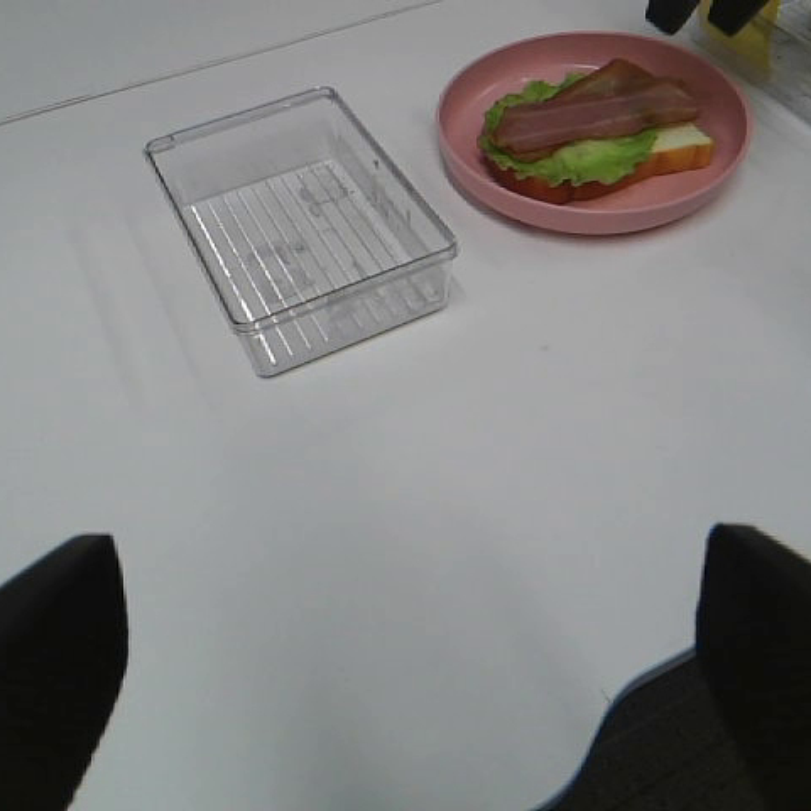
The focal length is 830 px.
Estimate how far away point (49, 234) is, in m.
0.558
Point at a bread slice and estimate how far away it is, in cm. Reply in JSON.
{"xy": [680, 147], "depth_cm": 54.6}
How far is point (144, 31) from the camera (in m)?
0.730
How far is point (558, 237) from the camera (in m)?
0.533
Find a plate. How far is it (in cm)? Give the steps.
Position in the image: (654, 201)
Endpoints: (440, 133), (751, 133)
Size in the image = 751 - 440 = 311 px
Physical size ≈ 20.3 cm
Depth = focal length * physical size / size in the image = 830 * 20.3 / 311 = 54.2 cm
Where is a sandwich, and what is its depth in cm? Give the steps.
Position in the image: (587, 136)
Endpoints: (485, 162), (695, 102)
Size in the image = sqrt((695 - 485)^2 + (162 - 102)^2) = 218 px
Physical size ≈ 14.7 cm
Depth = focal length * physical size / size in the image = 830 * 14.7 / 218 = 56.0 cm
